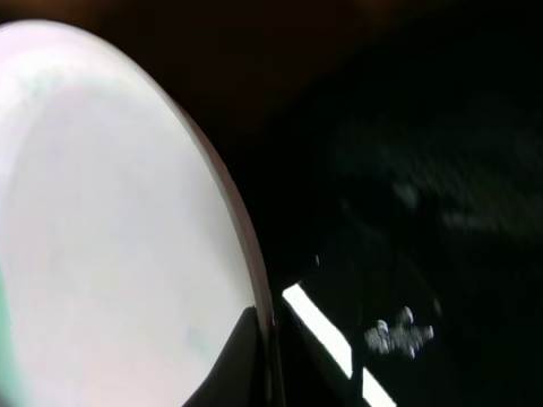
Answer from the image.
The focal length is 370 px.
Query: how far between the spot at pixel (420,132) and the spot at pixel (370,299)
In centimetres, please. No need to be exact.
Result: roughly 8 cm
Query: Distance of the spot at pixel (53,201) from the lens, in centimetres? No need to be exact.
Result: It's roughly 13 cm from the lens.
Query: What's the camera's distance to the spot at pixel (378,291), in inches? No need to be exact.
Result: Its depth is about 7 in.
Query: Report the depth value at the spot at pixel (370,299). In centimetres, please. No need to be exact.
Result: It's 18 cm away.
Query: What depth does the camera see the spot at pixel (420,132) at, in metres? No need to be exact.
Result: Roughly 0.16 m from the viewpoint.
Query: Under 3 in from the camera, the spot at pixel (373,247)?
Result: No
